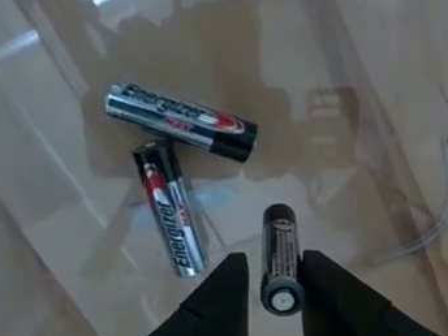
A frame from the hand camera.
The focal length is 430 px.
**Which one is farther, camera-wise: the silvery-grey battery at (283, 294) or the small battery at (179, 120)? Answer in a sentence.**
Of the silvery-grey battery at (283, 294) and the small battery at (179, 120), the more distant from the viewpoint is the small battery.

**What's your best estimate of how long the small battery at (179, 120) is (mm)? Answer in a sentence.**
Measured end to end, the small battery at (179, 120) is approximately 48 mm.

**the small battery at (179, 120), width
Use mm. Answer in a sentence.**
The real-world width of the small battery at (179, 120) is close to 12 mm.

